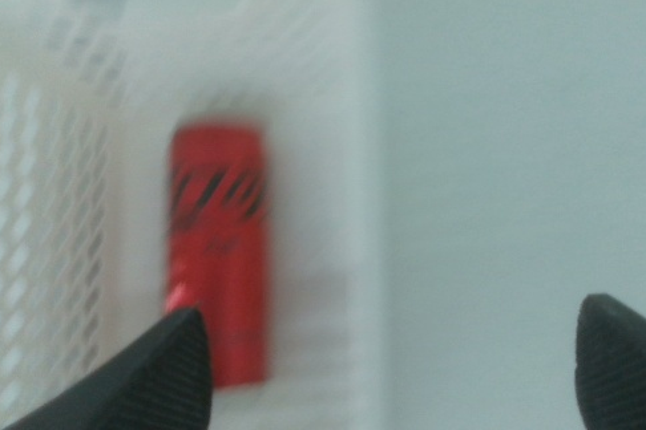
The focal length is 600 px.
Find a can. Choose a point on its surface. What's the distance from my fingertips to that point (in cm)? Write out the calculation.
Where the fingertips would meet: pixel (393, 348), depth ≈ 11.9 cm
Can: pixel (221, 264), depth ≈ 28.6 cm
Forward = object depth − fingertip depth = 28.6 − 11.9 = 16.7 cm
Right of the fingertips ≈ -7.6 cm
Down from the fingertips ≈ 0.4 cm
Total distance = √(forward² + right² + down²) = √(16.7² + (-7.6)² + 0.4²) = 18.4 cm
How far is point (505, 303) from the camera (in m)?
0.357
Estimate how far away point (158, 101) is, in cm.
36.6
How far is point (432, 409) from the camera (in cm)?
34.6
